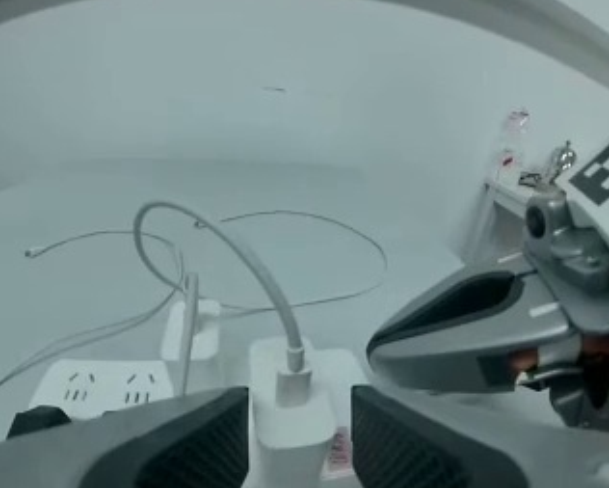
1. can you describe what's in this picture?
a gripper's dark jaws are around a white charger with a cable plugged into it, with a white power strip, loose cables and another grey robotic gripper nearby on a pale surface.
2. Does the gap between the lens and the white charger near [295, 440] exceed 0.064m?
Yes
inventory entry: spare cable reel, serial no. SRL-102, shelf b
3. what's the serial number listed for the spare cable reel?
the serial number is SRL-102.
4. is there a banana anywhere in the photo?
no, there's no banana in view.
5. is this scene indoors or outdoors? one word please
indoors
